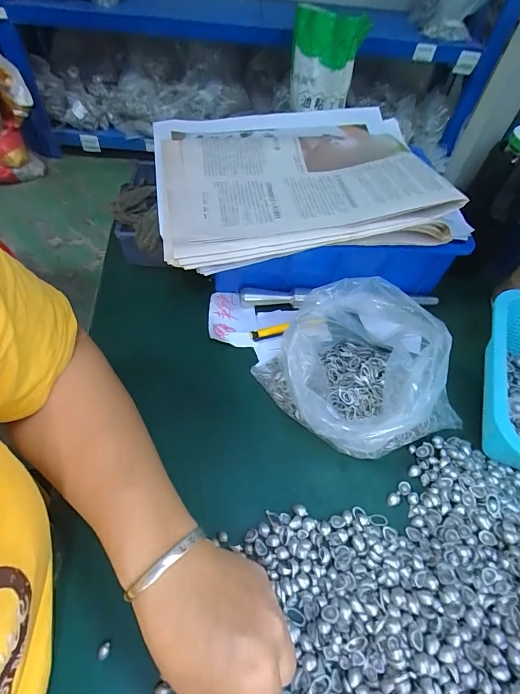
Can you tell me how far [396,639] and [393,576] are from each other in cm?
3.9

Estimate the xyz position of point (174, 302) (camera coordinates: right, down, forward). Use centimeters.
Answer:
(-9.3, -4.9, 41.3)

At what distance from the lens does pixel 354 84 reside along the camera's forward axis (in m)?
1.827

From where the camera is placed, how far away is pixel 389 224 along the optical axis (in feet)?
1.161

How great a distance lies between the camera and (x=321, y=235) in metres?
0.356

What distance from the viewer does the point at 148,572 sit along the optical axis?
8.56 inches

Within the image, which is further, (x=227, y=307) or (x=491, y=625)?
(x=227, y=307)

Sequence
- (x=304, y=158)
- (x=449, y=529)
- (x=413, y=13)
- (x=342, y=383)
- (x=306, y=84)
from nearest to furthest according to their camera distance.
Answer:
(x=449, y=529) < (x=342, y=383) < (x=304, y=158) < (x=306, y=84) < (x=413, y=13)

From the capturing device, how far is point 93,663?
0.832 ft

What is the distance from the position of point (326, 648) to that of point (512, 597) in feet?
0.460

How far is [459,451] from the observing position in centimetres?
34.9

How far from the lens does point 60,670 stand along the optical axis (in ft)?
0.822

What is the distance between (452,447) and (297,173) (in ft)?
1.059

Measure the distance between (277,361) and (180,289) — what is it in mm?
140

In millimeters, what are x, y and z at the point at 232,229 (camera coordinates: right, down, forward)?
(-26, -113, 365)

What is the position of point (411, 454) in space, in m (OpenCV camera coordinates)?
(0.143, 0.102, 0.358)

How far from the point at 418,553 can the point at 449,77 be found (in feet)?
5.698

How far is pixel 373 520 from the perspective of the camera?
1.058 ft

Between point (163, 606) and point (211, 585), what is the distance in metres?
0.028

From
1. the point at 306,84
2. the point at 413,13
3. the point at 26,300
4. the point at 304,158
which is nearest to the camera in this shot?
the point at 26,300

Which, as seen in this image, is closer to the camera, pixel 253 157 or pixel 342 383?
pixel 342 383

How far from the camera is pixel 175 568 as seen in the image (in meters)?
0.218

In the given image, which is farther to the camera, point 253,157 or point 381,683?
point 253,157
